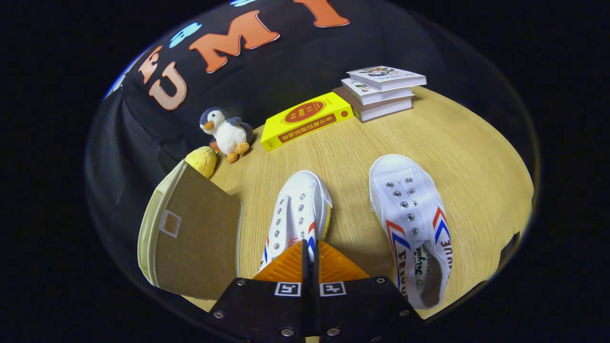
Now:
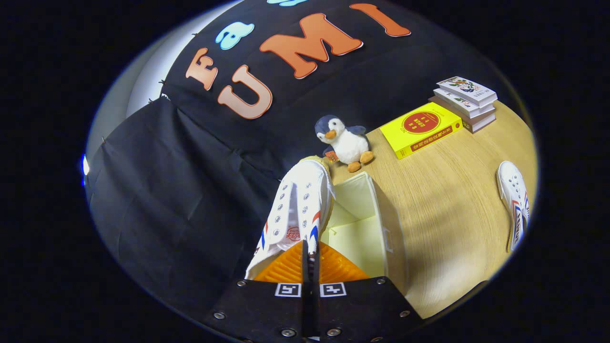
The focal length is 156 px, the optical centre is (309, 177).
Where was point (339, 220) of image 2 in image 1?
hidden
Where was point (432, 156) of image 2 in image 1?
[299, 147]
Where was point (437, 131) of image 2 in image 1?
[312, 120]
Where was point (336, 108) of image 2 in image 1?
[238, 100]
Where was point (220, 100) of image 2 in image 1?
[150, 92]
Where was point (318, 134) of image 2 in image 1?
[200, 125]
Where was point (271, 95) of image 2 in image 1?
[186, 88]
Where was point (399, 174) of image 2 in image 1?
[260, 166]
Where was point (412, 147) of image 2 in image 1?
[281, 138]
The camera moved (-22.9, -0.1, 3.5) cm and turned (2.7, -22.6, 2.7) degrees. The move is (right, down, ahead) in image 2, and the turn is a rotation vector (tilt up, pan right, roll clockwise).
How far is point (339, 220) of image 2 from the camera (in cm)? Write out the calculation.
Match in image 1: hidden, so can't triangulate
Estimated depth ~ 40.2 cm
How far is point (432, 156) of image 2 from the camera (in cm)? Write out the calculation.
Match in image 1: (299, 147)
Lens distortion: too large to triangulate
Estimated depth ~ 35.0 cm
